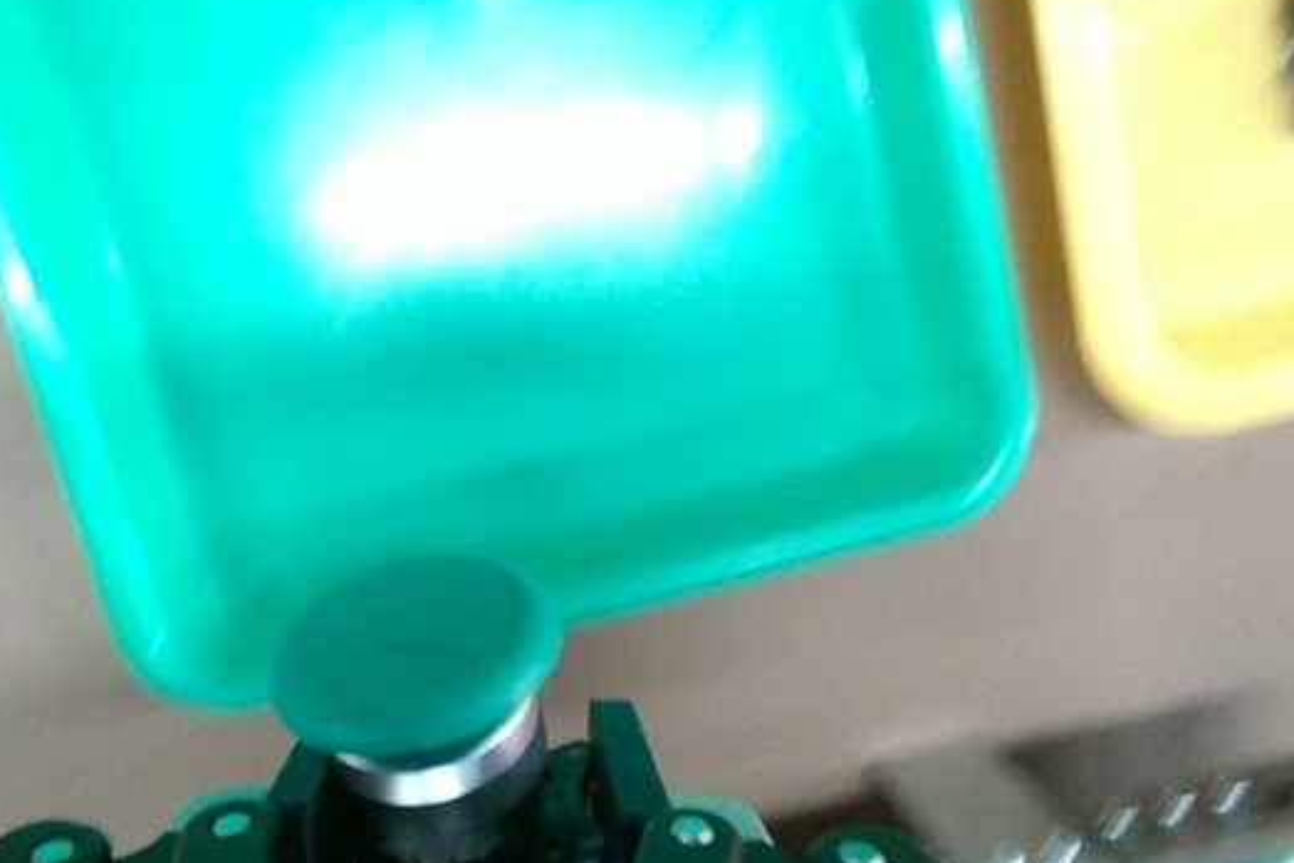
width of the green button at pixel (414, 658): 4.0 cm.
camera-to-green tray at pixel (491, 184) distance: 26.3 cm.
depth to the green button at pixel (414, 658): 13.0 cm.
